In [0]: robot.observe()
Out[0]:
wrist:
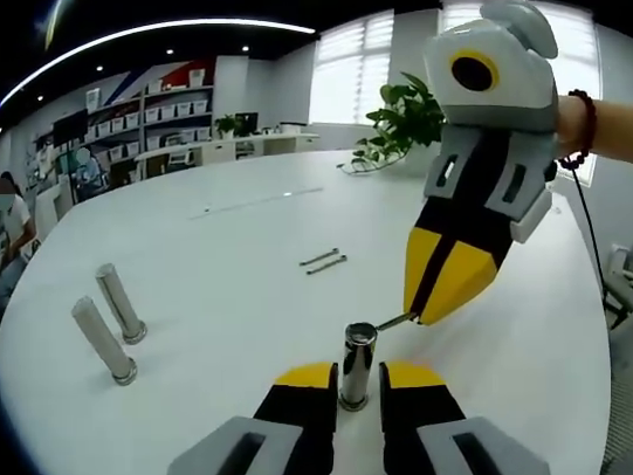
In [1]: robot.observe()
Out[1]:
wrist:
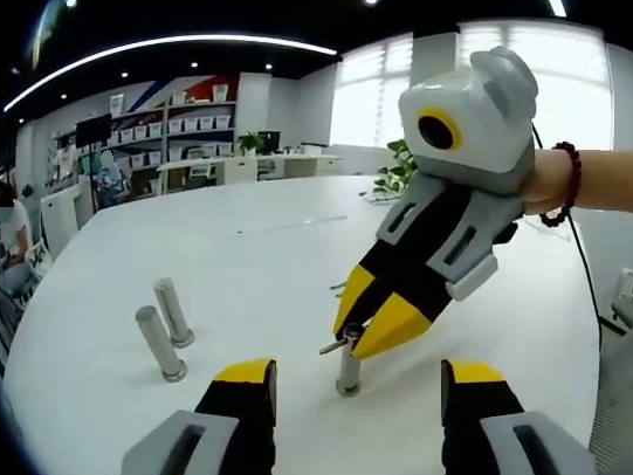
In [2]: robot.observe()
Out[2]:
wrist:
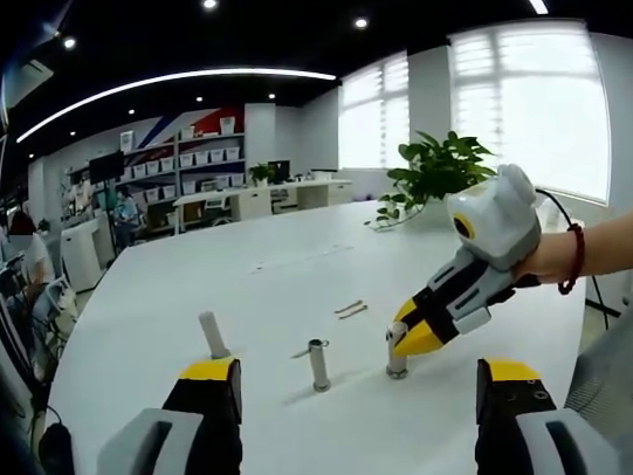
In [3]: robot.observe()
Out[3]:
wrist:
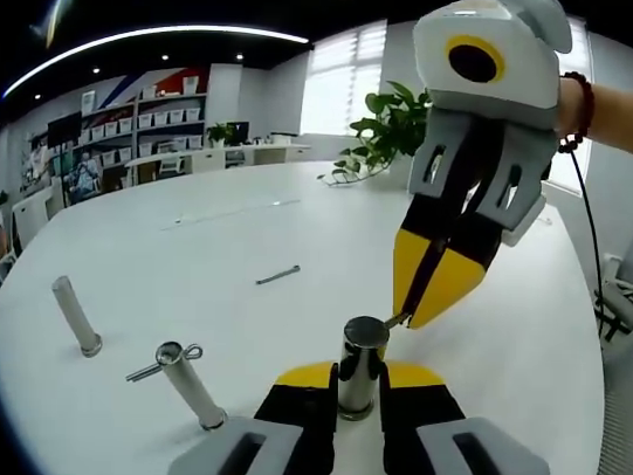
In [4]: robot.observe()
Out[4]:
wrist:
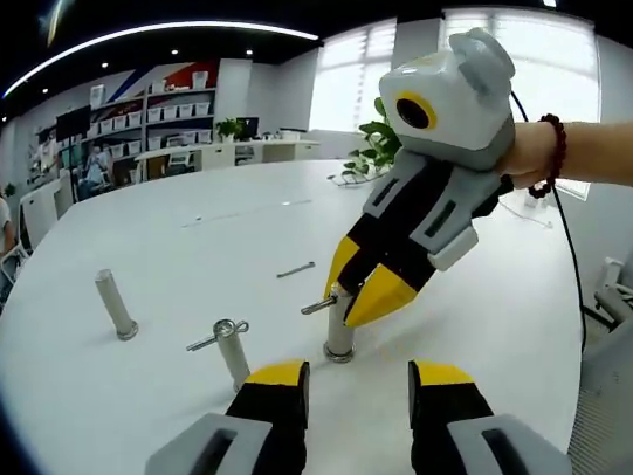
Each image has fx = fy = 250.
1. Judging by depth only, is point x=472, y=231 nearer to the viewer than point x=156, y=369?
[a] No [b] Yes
b
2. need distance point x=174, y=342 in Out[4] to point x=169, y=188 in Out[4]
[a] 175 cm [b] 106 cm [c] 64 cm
c
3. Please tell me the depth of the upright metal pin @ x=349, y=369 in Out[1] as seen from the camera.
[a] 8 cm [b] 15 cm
b
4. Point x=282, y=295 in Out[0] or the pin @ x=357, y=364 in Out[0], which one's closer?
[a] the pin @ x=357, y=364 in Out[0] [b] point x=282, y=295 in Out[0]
a
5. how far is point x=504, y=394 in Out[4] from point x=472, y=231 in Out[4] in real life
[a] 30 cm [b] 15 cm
b
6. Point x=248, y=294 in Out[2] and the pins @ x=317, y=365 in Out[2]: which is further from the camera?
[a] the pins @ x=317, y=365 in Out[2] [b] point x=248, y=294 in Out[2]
b
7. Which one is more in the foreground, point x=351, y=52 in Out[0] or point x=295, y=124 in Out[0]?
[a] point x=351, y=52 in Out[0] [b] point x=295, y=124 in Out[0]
a
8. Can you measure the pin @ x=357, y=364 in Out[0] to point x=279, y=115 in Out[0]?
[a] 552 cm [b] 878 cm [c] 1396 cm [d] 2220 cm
a
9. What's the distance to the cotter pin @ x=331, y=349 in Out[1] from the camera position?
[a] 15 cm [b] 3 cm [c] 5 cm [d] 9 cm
a
